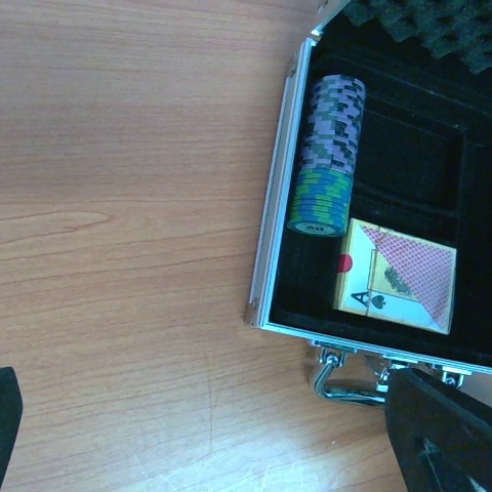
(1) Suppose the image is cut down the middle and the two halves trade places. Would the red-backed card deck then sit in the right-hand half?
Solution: no
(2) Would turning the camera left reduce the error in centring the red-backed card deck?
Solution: no
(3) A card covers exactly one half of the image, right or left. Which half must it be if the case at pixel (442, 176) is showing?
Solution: left
